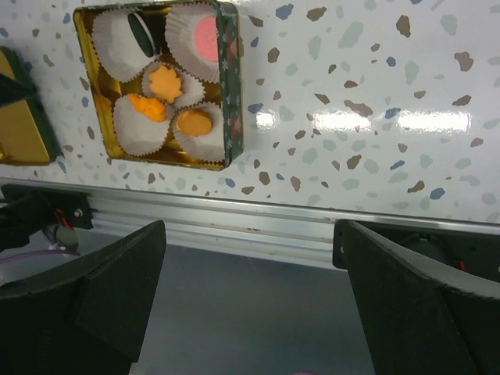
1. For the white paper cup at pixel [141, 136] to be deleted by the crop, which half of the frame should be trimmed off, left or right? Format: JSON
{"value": "left"}
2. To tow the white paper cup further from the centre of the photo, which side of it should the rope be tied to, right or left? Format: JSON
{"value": "left"}
